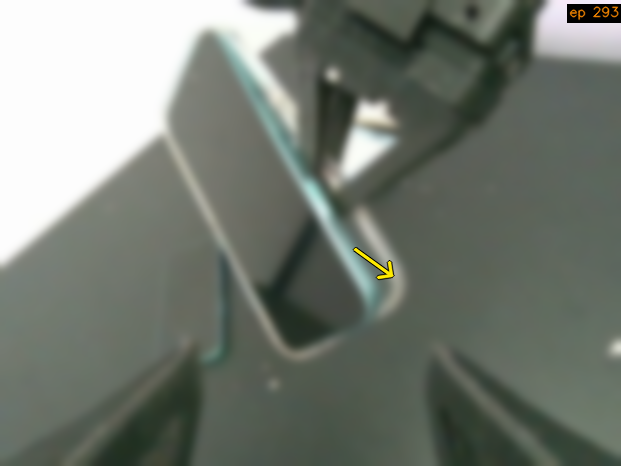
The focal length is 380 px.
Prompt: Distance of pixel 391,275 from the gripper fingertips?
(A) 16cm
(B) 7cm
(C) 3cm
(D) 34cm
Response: (B) 7cm

